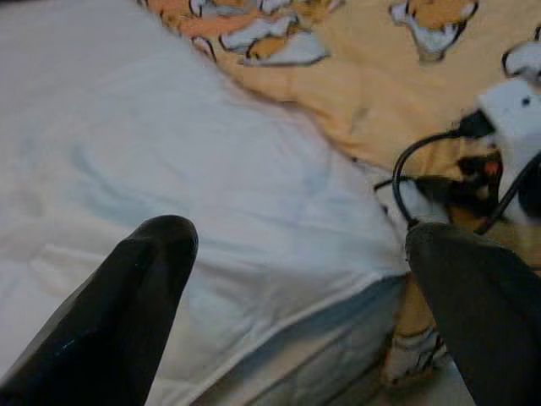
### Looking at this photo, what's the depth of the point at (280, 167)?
381 mm.

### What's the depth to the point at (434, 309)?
89 mm.

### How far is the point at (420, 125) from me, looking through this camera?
382 mm.

